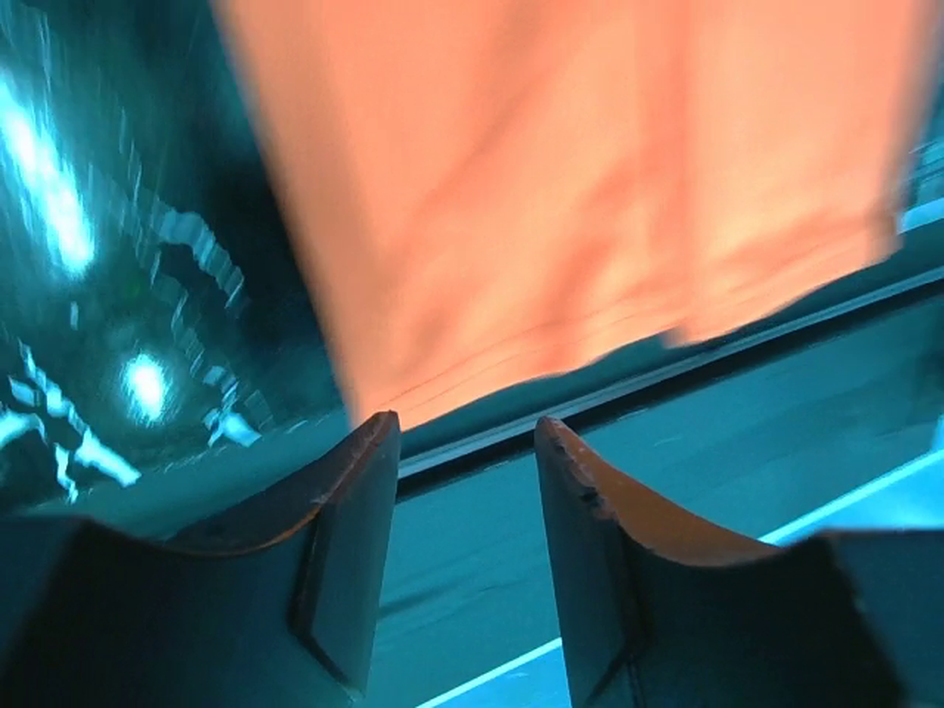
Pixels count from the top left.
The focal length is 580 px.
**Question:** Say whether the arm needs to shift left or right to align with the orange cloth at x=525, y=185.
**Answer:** right

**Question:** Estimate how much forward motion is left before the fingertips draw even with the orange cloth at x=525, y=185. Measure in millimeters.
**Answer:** 64

